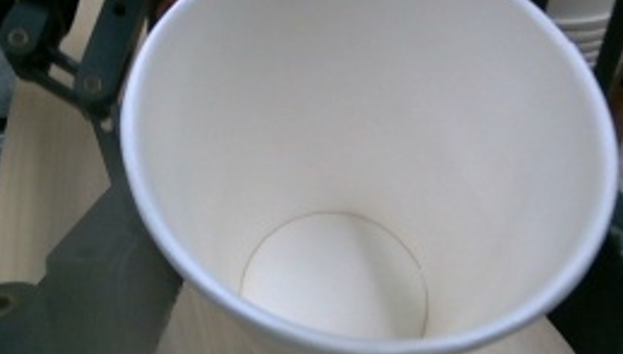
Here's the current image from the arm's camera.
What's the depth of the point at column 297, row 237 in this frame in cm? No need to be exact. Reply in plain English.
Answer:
That's 13 centimeters.
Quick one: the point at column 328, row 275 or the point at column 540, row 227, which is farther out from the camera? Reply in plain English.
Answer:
The point at column 328, row 275 sits farther back.
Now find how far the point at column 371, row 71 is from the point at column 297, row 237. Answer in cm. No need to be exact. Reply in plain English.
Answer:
approx 5 centimeters
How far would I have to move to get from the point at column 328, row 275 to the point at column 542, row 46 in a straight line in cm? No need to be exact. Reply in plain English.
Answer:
7 centimeters or so.
